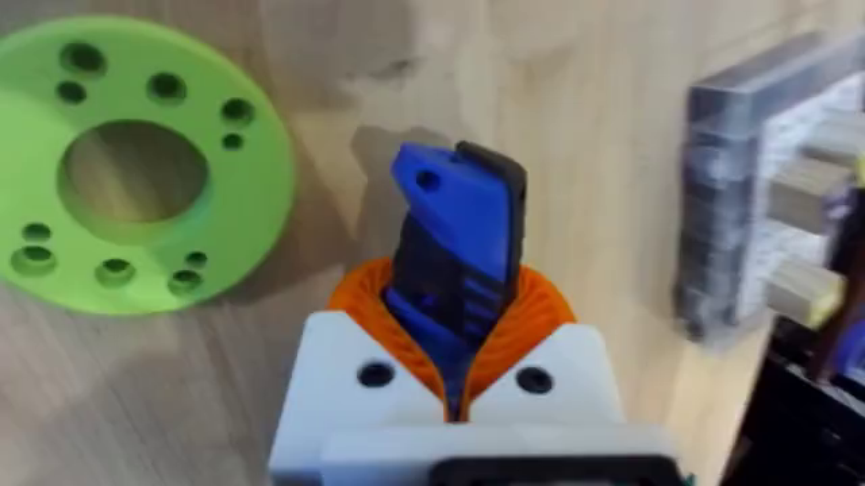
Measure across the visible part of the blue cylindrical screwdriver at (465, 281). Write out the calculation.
True size ≈ 4.1 cm
Edge pixels: (391, 276), (516, 286)
Size in pixels = √((516 − 391)² + (286 − 276)²) = 125 px
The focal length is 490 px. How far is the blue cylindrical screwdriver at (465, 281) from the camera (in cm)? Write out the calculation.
Distance = focal length × true size / size in pixels = 490 × 4.1 / 125 = 16.1 cm
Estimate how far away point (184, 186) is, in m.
0.162
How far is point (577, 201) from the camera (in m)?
0.268
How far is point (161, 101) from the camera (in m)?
0.135
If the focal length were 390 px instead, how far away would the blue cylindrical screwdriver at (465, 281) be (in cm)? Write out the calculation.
Distance = focal length × true size / size in pixels = 390 × 4.1 / 125 = 12.8 cm
